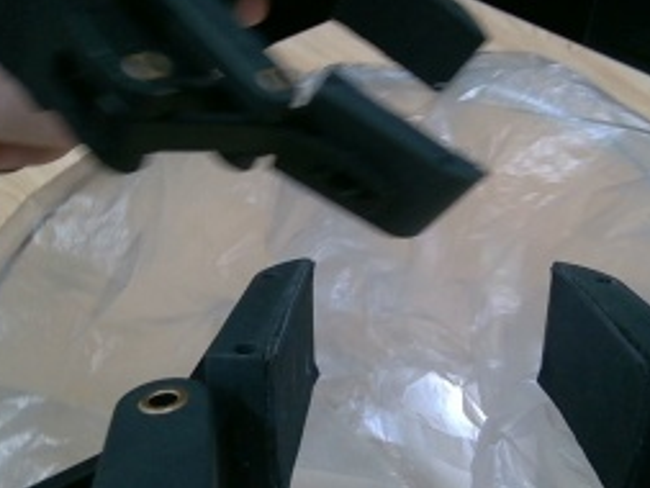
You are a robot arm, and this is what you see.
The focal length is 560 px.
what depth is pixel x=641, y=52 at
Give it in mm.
Approximately 1385 millimetres.
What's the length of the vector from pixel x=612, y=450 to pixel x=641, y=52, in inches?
Approximately 64 inches.
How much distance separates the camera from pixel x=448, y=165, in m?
Approximately 0.11 metres.
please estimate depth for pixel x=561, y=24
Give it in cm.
Approximately 141 centimetres.
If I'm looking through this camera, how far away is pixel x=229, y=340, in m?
Approximately 0.07 metres.
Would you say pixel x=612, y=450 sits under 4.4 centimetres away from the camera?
No.
